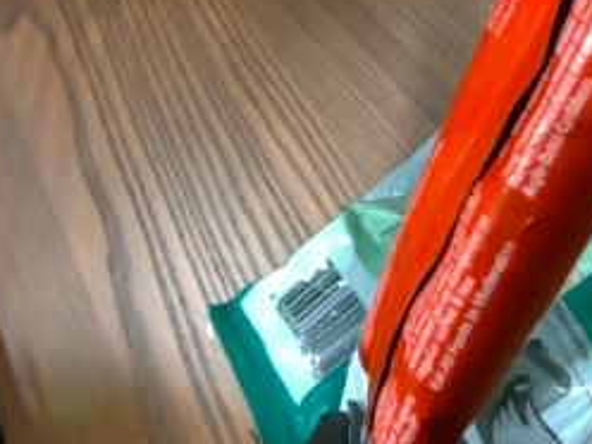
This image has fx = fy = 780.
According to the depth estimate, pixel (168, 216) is thirty-eight centimetres from the camera.
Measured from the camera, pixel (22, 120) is forty-seven centimetres away.
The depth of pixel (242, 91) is thirty-seven centimetres.
